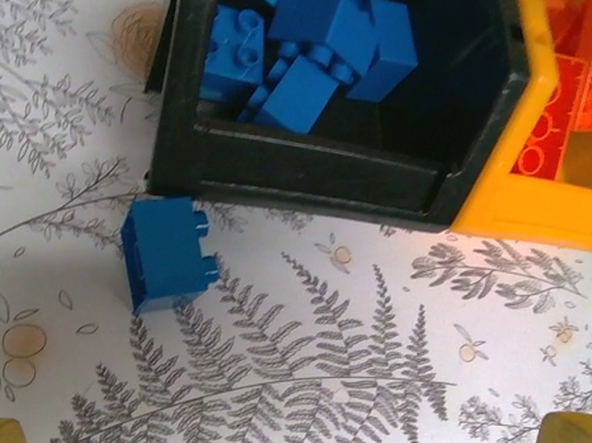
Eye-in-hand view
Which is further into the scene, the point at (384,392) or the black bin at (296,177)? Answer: The point at (384,392).
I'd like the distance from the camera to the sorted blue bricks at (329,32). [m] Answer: 0.194 m.
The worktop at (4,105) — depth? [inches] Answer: 7.2 in.
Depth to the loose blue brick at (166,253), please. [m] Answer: 0.158 m.
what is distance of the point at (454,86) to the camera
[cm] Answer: 20.1 cm.
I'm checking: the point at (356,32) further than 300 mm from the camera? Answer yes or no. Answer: No.
